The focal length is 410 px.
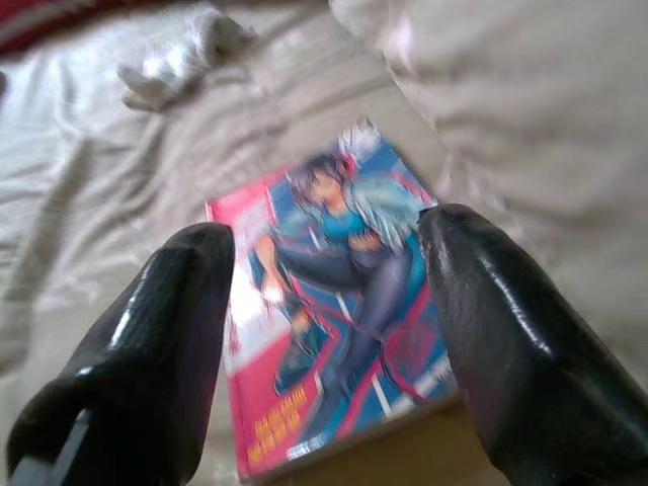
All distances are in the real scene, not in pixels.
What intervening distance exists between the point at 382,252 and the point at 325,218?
5.4 cm

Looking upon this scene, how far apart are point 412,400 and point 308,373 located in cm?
5.3

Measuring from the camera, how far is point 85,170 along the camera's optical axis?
18.51 inches

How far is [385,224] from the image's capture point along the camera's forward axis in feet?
0.804

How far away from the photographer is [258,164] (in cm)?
36.5

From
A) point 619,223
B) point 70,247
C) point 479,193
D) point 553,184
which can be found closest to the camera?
point 619,223

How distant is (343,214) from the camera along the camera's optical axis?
26.5 centimetres

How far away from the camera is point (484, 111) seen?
0.239 m

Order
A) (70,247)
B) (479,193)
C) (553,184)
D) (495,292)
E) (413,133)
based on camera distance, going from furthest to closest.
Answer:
(70,247)
(413,133)
(479,193)
(553,184)
(495,292)

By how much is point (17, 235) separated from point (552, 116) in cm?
50.4

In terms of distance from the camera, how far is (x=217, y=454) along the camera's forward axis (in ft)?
0.661

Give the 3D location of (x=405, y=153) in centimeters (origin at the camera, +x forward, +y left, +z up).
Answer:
(29.6, -6.3, 6.4)

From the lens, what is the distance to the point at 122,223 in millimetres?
385

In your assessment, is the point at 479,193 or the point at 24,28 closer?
the point at 479,193

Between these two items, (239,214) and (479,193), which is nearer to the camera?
(479,193)

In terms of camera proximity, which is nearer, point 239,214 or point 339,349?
point 339,349

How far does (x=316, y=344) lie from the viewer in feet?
0.686

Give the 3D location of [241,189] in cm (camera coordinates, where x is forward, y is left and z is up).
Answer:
(32.8, 6.3, 4.2)

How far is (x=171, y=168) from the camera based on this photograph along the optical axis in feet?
1.381

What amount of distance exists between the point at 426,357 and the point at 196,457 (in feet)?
0.438

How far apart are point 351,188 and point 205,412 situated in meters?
0.220

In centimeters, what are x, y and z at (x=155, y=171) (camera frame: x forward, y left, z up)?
(42.7, 17.3, 7.4)

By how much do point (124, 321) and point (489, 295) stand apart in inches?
2.25
